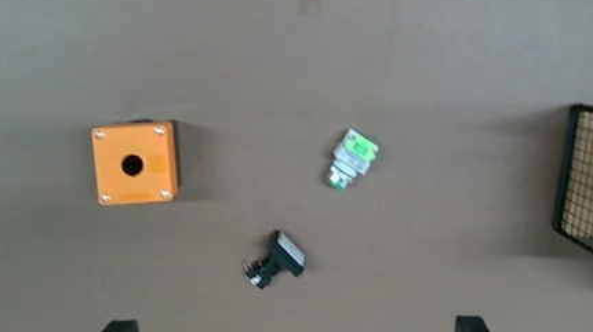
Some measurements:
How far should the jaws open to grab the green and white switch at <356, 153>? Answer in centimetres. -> The breadth of the green and white switch at <356, 153> is about 4 centimetres.
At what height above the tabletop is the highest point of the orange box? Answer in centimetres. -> Measured up from the tabletop, the highest point of the orange box is at 6 centimetres.
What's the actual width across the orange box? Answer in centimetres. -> The real-world width of the orange box is close to 8 centimetres.
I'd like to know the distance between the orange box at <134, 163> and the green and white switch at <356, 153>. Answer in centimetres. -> The Euclidean distance from the orange box at <134, 163> to the green and white switch at <356, 153> measures 23 centimetres.
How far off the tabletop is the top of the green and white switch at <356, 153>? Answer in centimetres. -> The top of the green and white switch at <356, 153> is 3 centimetres above the tabletop.
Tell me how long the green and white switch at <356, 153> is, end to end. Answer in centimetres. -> Measured end to end, the green and white switch at <356, 153> is approximately 6 centimetres.
